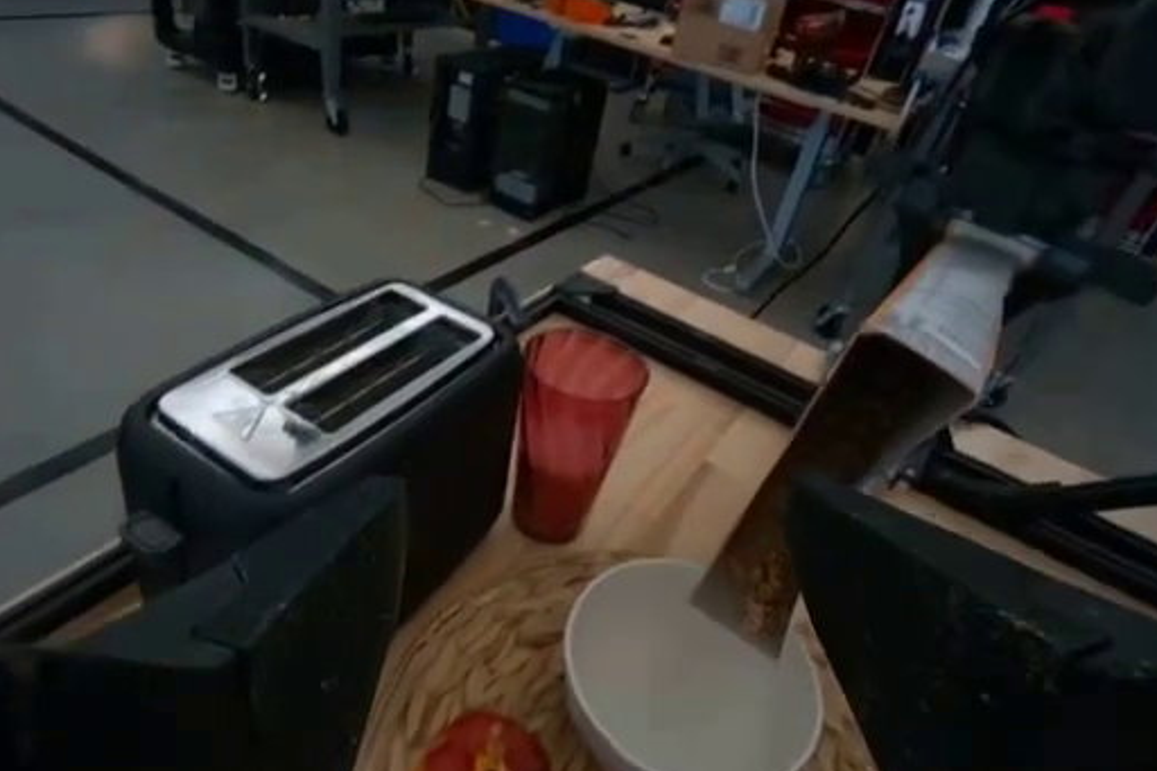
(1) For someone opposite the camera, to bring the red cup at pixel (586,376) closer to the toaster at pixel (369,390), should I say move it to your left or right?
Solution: Right
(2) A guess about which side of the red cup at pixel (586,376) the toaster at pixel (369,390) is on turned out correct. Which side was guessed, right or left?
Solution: Left
